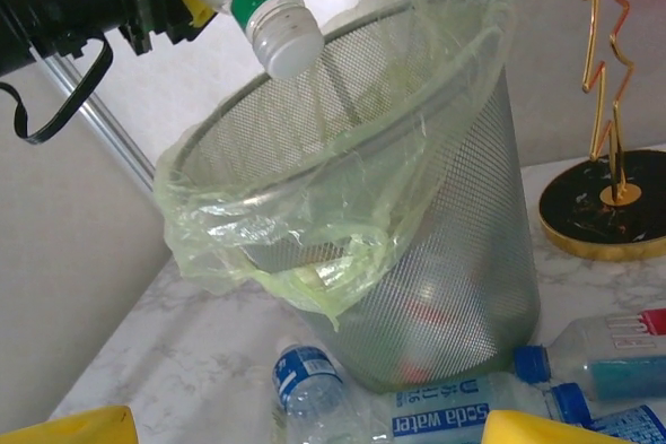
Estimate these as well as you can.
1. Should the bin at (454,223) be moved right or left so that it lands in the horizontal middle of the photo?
Left.
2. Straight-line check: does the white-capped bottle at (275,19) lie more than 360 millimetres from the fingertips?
No.
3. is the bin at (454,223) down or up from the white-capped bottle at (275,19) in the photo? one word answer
Down.
